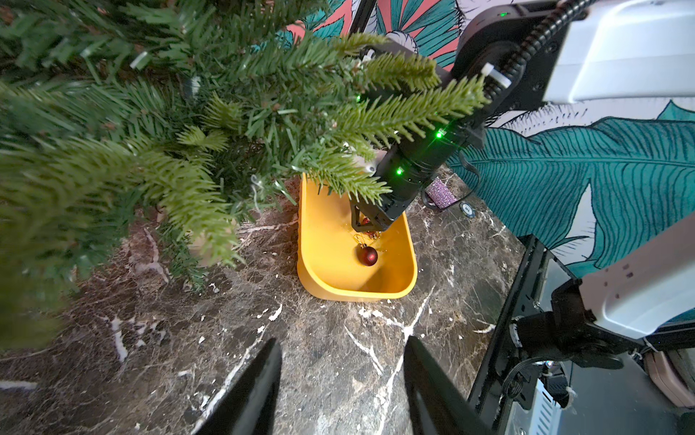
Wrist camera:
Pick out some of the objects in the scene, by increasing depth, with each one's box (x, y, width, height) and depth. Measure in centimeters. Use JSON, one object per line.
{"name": "green artificial christmas tree", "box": [0, 0, 484, 347], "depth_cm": 14.3}
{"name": "yellow plastic bin", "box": [297, 176, 120, 125], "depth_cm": 35.3}
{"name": "red christmas ornament", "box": [358, 244, 20, 22], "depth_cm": 36.4}
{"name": "purple glittery box", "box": [425, 177, 31, 32], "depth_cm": 51.2}

